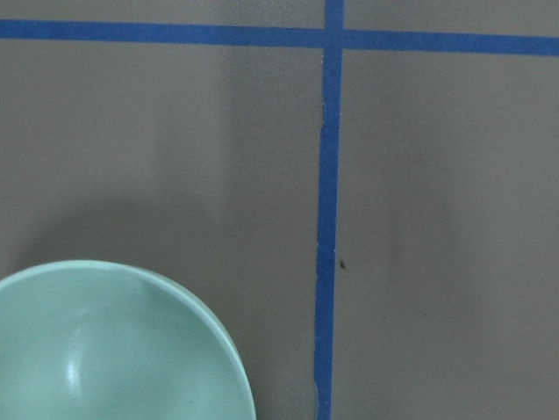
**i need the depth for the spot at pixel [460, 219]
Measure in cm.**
Maybe 21.5 cm.

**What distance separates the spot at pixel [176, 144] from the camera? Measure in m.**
Maybe 0.214 m.

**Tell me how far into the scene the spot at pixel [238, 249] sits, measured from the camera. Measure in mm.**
215 mm, roughly.

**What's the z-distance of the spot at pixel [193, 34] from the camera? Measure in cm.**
Looks like 21.3 cm.

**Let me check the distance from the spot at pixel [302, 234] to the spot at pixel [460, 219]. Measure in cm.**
Approximately 8.4 cm.

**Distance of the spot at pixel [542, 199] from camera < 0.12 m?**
no

